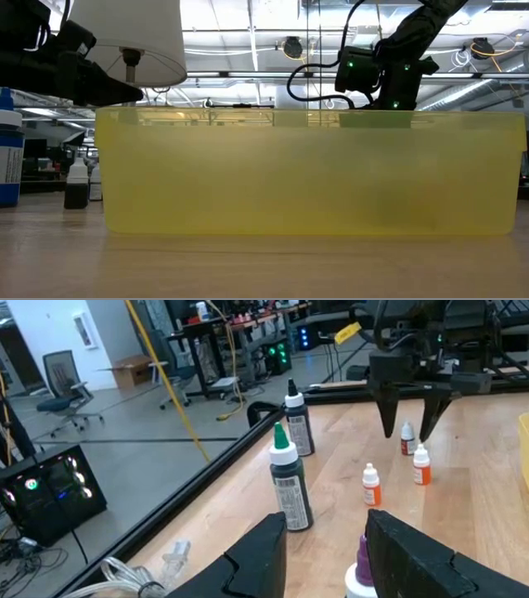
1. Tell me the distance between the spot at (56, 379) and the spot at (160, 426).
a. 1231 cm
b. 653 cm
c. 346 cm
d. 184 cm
d
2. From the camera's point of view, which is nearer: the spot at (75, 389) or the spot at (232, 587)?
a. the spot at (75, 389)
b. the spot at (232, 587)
b
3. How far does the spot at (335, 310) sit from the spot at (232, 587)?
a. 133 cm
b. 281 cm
a
